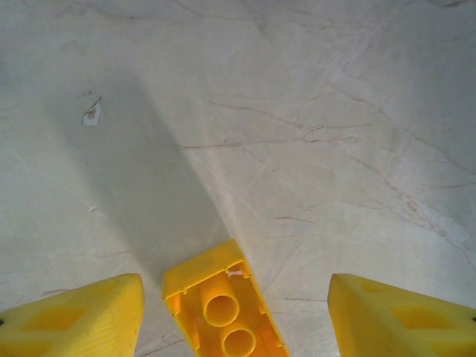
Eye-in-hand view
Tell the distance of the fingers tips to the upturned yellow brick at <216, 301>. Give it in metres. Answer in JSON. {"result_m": 0.019}
